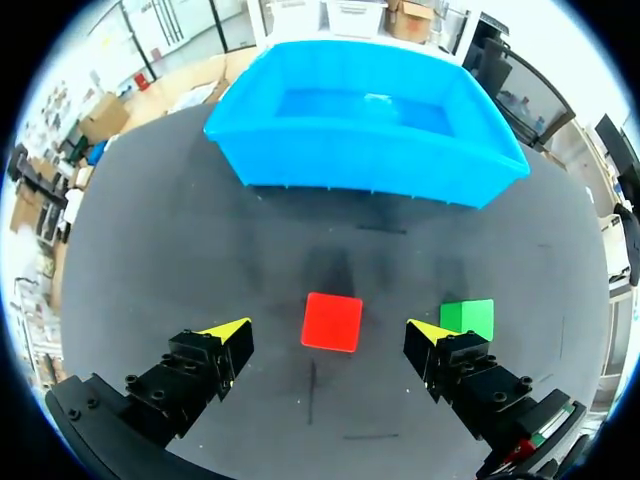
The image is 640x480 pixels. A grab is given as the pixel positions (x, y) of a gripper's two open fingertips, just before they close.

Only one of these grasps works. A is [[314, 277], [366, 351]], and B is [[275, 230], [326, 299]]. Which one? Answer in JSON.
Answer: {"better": "A", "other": "finger_hits_object"}

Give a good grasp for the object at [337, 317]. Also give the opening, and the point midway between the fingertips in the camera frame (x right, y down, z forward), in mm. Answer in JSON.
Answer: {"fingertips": [[290, 314], [371, 325]], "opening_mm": 52, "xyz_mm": [1, 48, 128]}

